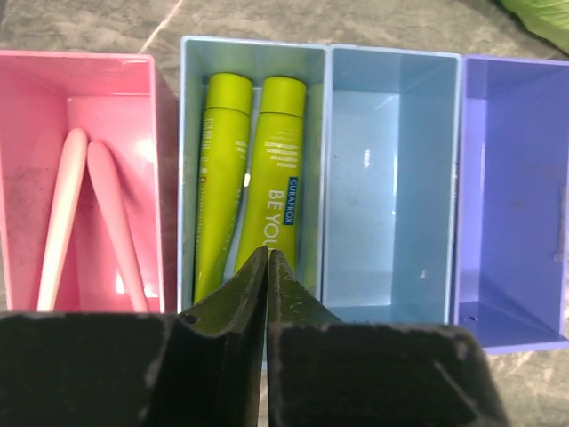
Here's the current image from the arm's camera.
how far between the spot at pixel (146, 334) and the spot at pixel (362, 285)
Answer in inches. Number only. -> 9.3
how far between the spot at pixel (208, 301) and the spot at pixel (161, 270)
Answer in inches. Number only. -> 3.8
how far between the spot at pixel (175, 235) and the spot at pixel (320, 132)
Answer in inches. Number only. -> 3.9
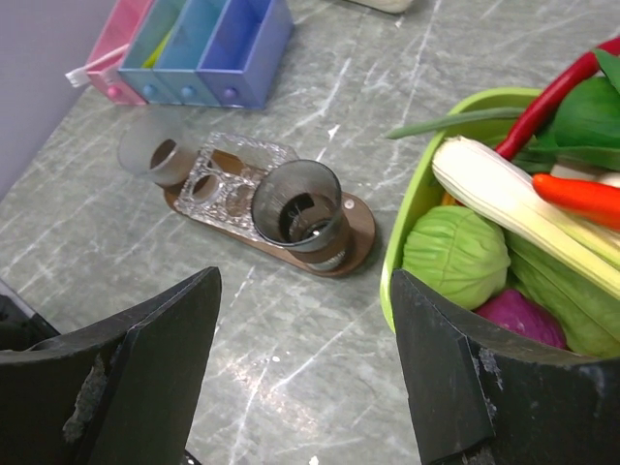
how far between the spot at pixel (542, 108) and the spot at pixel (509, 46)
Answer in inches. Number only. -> 7.3
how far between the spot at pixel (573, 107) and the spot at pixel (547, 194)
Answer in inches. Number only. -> 3.2
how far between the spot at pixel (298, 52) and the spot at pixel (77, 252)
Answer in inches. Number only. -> 17.7
